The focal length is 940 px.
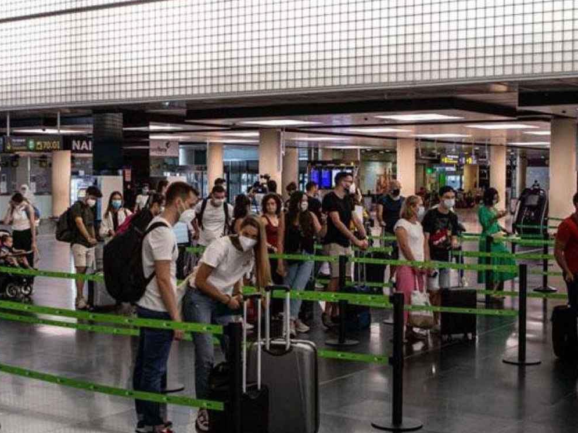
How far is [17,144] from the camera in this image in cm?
2218

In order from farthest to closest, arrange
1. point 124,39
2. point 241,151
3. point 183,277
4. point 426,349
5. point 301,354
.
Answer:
point 241,151, point 124,39, point 183,277, point 426,349, point 301,354

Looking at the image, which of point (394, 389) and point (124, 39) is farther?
point (124, 39)

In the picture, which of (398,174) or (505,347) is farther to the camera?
(398,174)

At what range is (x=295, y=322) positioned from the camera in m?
11.2

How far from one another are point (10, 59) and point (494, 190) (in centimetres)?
1193

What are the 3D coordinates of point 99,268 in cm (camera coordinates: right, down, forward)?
(-305, 84, 1507)

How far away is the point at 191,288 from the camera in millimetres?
6807

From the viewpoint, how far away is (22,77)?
2074 cm

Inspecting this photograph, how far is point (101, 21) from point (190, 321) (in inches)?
550

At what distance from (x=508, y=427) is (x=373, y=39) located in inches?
402

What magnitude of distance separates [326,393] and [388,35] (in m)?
9.26

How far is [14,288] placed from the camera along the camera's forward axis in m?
13.9

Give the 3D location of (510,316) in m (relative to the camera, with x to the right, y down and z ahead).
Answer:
(2.99, 1.35, 12.93)

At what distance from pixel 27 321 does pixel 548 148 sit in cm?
4449

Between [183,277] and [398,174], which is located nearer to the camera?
[183,277]

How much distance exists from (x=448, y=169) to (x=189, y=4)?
3879 centimetres

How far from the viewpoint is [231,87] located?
1783 cm

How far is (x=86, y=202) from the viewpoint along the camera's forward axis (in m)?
13.5

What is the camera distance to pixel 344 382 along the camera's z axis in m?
8.60

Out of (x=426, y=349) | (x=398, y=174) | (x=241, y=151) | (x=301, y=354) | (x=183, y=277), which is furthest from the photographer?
(x=241, y=151)

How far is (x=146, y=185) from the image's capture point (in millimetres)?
19294

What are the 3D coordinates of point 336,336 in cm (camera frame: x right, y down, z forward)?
(56, 141, 1115)
